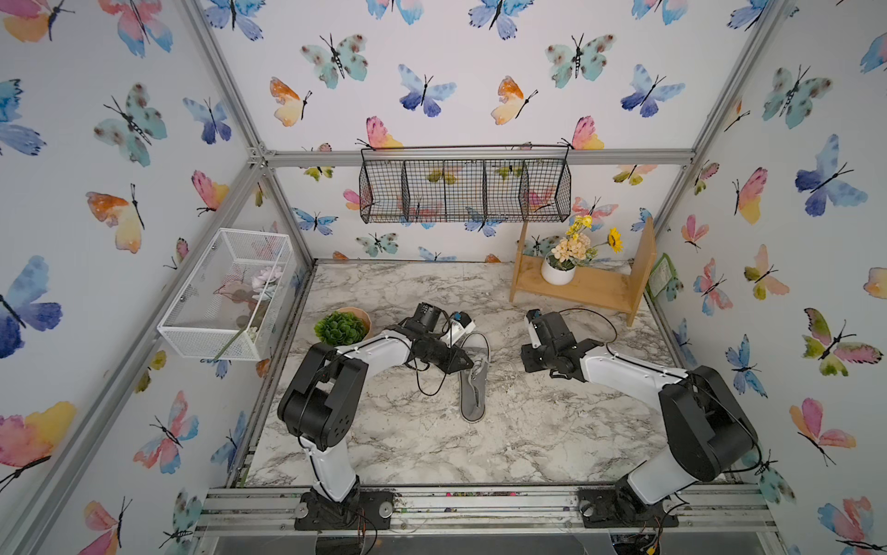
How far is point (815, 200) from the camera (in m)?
0.648
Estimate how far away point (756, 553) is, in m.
0.723
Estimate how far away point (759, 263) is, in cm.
77.5
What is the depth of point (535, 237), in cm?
118.6
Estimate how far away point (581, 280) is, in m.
1.071
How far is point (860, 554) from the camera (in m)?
0.576
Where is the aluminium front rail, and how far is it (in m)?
(471, 510), 0.763 m
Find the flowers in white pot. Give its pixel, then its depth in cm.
(560, 266), 102.1 cm
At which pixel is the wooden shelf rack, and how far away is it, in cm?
(621, 287), 106.5 cm
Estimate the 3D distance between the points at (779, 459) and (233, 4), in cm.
148.2
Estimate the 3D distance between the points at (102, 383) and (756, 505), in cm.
126.1
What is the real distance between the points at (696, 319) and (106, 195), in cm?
137.8
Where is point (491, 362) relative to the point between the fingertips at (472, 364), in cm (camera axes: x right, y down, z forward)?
5.7, 0.8, 6.7
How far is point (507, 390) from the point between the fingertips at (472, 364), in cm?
12.3
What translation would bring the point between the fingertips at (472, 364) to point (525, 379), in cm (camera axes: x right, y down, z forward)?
14.9, 5.1, 4.8
